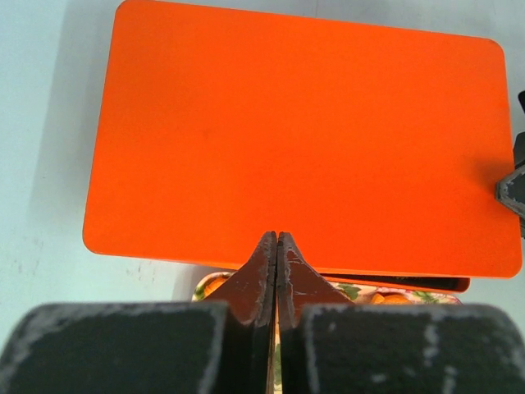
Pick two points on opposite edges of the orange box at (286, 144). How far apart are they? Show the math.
Actual size ≈ 29.9 cm
Opposite edges: (99, 124), (512, 170)
Apparent size = √((512 − 99)² + (170 − 124)²) = 416 px
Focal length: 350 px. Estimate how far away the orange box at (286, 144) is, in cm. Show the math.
Depth = focal length × actual size / apparent size = 350 × 29.9 / 416 = 25.2 cm
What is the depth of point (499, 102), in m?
0.272
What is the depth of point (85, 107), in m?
0.308
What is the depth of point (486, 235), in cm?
25.3
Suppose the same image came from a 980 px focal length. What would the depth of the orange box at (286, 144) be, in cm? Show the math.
Depth = focal length × actual size / apparent size = 980 × 29.9 / 416 = 70.4 cm
